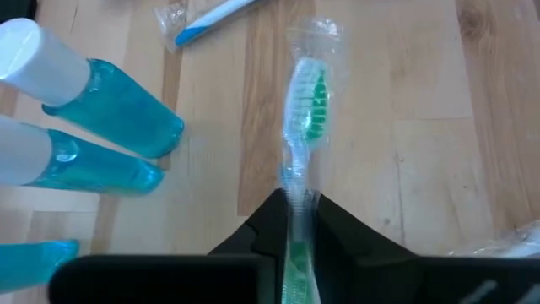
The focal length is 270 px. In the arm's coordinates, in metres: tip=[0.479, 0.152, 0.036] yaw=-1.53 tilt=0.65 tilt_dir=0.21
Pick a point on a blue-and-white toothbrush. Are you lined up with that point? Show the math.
Blue-and-white toothbrush: at (186, 35)
Going straight down, the gripper lands at: (299, 208)
Gap right in the picture ≈ -0.070 m
Gap up in the picture ≈ 0.112 m
Picture right, in the arm's axes = (cos(yaw), sin(yaw)) = (cos(-1.53), sin(-1.53)) = (0.041, -0.999)
Picture up, in the arm's axes = (-sin(yaw), cos(yaw)) = (0.999, 0.041)
Move = gap right × picture right + gap up × picture up = -0.070 × (0.041, -0.999) + 0.112 × (0.999, 0.041) = (0.109, 0.075) m
New position = tip + move = (0.479, 0.152) + (0.109, 0.075) = (0.588, 0.227) m
Distance to move = √(0.109² + 0.075²) = 0.132 m
Lined up (within 0.02 m)? 0.132 ≥ 0.02, so no
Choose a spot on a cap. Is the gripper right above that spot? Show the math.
Cap: at (44, 68)
Going straight down, the gripper lands at: (299, 208)
Gap right in the picture ≈ -0.079 m
Gap up in the picture ≈ 0.038 m
Picture right, in the arm's axes = (cos(yaw), sin(yaw)) = (cos(-1.53), sin(-1.53)) = (0.041, -0.999)
Picture up, in the arm's axes = (-sin(yaw), cos(yaw)) = (0.999, 0.041)
Move = gap right × picture right + gap up × picture up = -0.079 × (0.041, -0.999) + 0.038 × (0.999, 0.041) = (0.035, 0.080) m
New position = tip + move = (0.479, 0.152) + (0.035, 0.080) = (0.514, 0.232) m
Distance to move = √(0.035² + 0.080²) = 0.087 m
Lined up (within 0.02 m)? 0.087 ≥ 0.02, so no
